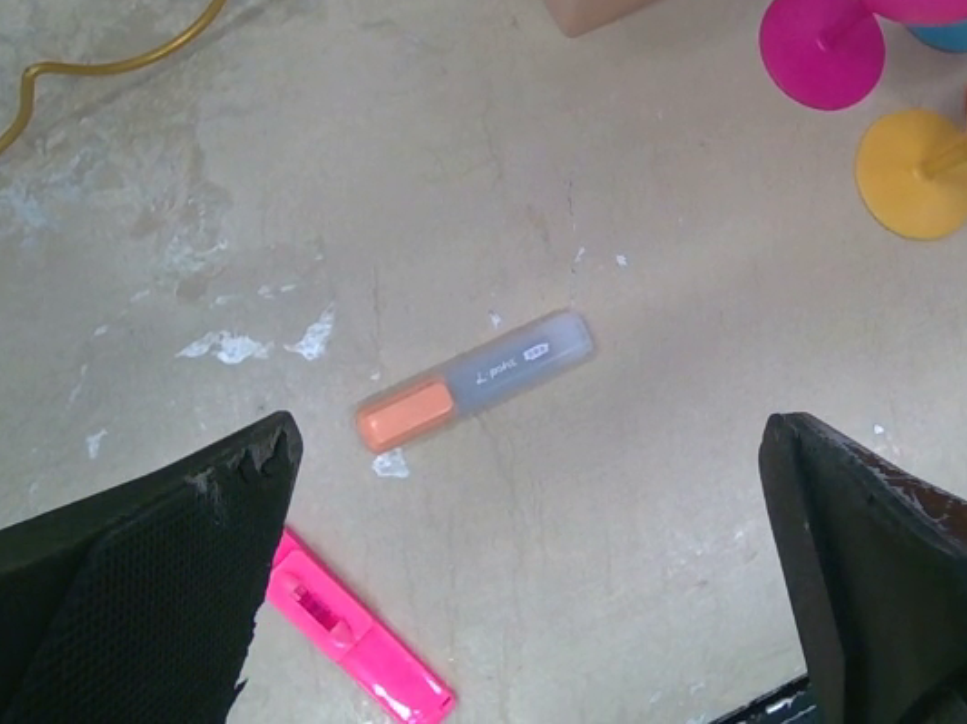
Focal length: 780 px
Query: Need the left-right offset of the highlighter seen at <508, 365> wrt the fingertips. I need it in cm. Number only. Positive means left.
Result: 2.9
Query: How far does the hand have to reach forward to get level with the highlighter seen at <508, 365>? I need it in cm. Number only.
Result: 14.7
